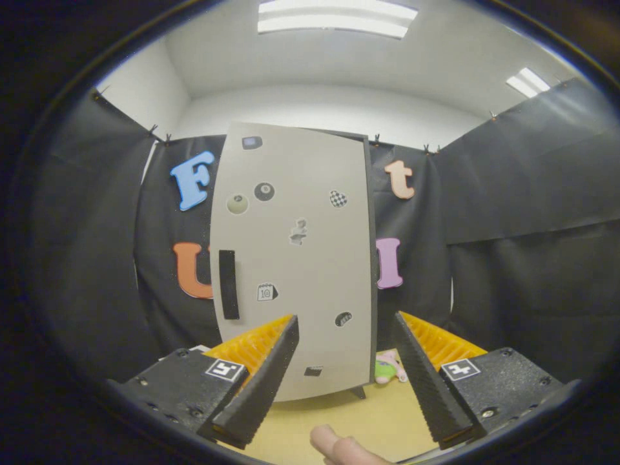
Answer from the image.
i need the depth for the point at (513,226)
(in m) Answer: 0.652 m
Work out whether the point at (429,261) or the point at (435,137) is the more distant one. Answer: the point at (435,137)
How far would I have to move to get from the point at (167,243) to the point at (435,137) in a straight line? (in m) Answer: 1.760 m
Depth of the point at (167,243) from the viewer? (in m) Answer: 0.811 m
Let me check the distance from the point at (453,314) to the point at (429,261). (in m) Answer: 0.449 m
